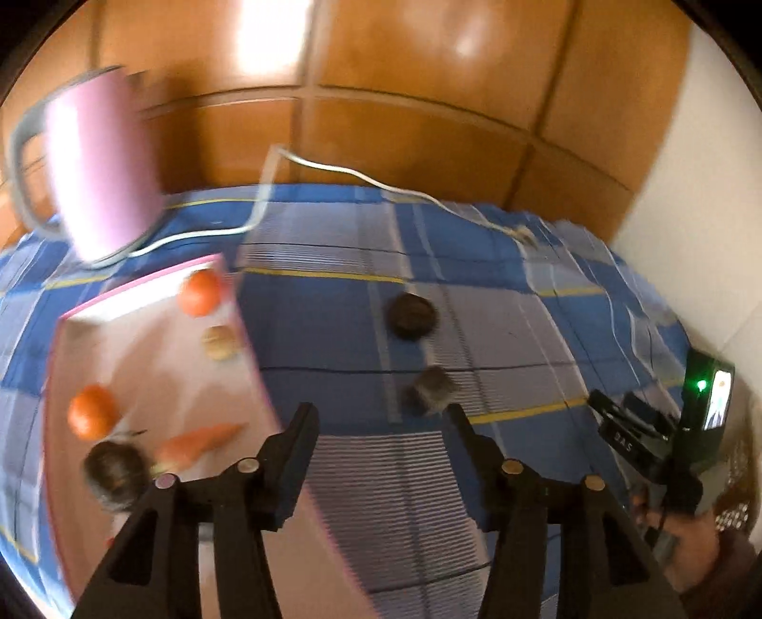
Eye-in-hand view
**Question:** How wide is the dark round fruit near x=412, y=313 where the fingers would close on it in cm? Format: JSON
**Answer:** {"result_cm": 4.1}

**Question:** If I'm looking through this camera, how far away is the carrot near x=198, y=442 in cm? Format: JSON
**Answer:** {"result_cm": 14.0}

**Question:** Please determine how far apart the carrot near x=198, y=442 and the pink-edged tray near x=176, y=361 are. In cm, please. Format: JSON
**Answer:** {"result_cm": 7.8}

